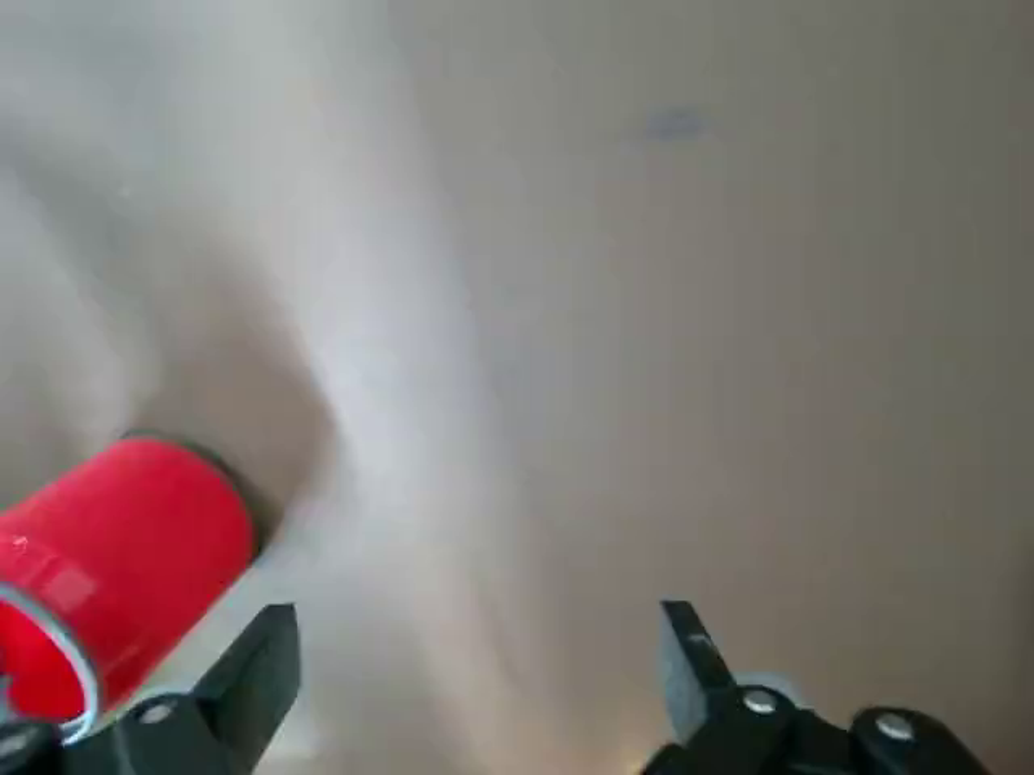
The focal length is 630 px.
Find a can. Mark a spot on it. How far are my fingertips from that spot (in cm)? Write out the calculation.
Where the fingertips would meet: at (484, 609), depth ≈ 15.6 cm
Can: at (123, 549), depth ≈ 48.6 cm
Ahead = object depth - fingertip depth = 48.6 - 15.6 = 33.0 cm
Right of the fingertips ≈ -30.1 cm
Down from the fingertips ≈ 7.1 cm
Straight-line distance = √(ahead² + right² + down²) = √(33.0² + (-30.1)² + 7.1²) = 45.2 cm
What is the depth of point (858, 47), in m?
0.392
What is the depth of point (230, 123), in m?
0.479
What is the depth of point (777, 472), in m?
0.512
